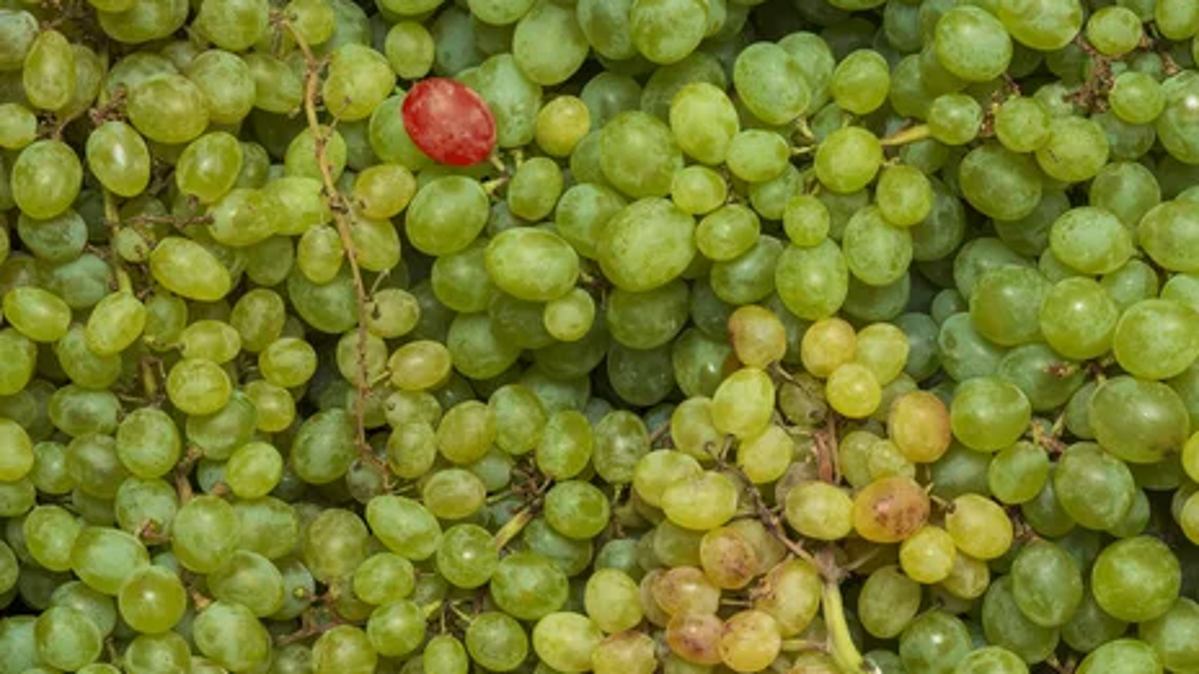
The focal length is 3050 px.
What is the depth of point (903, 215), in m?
0.56
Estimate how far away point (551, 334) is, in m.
0.57
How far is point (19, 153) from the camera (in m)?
0.57
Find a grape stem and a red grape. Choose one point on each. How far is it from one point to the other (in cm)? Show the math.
Grape stem: pixel (344, 241), depth ~ 57.1 cm
Red grape: pixel (450, 122), depth ~ 56.4 cm
Offset in the image plane ~ 3.0 cm
Depth offset = 57.1 - 56.4 = 0.7 cm
Straight-line distance = sqrt(offset in the image plane**2 + depth offset**2) = sqrt(3.0**2 + 0.7**2) = 3.1 cm
